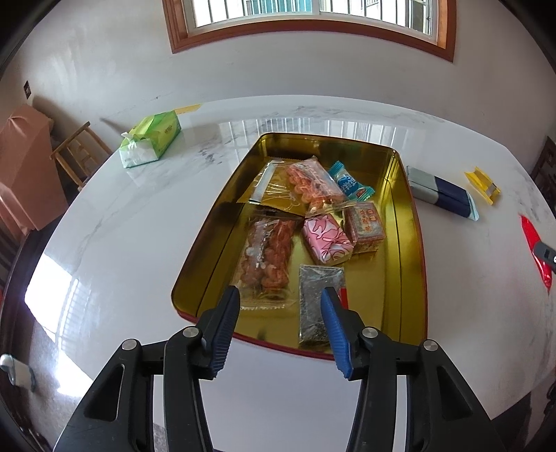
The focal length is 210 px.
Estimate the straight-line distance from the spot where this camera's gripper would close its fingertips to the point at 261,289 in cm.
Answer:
3.9

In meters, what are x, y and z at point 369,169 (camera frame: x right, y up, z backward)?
(0.120, 0.087, -0.258)

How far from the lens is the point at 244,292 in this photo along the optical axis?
0.555 ft

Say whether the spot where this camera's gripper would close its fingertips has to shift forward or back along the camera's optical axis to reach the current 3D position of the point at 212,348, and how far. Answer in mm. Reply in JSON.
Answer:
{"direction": "back", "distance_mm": 60}

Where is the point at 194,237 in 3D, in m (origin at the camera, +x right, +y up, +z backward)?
(-0.096, -0.003, -0.228)

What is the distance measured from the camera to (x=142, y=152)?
1.066 feet

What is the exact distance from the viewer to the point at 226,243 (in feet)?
0.69

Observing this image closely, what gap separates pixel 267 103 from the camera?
18.55 inches

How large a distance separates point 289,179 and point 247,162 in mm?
51

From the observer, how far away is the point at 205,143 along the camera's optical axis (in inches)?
14.26

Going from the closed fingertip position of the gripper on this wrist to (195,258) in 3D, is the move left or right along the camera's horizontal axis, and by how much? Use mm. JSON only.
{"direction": "left", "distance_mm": 65}

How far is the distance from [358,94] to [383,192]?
3.287ft

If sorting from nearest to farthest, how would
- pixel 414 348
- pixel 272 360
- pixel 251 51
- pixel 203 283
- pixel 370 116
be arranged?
pixel 414 348 < pixel 272 360 < pixel 203 283 < pixel 370 116 < pixel 251 51

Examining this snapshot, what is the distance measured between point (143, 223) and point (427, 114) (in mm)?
743

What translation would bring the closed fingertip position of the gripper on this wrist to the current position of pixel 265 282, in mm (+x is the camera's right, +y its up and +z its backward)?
(-11, -2, -36)

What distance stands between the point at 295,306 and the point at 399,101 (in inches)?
49.58

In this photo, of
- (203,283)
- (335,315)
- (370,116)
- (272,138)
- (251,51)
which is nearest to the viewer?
(335,315)

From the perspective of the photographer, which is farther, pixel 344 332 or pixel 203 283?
pixel 203 283

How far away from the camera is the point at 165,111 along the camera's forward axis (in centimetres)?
102.5

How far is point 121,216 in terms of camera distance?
0.864 ft

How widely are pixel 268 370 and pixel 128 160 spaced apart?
0.44 meters

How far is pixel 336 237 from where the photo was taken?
7.12 inches

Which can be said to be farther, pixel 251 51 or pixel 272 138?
pixel 251 51

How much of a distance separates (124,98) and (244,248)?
1.52 metres

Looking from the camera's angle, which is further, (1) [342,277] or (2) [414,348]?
(1) [342,277]

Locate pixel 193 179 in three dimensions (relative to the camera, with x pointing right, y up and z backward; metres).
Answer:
(-0.127, 0.084, -0.293)

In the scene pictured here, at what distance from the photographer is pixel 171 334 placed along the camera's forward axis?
162 millimetres
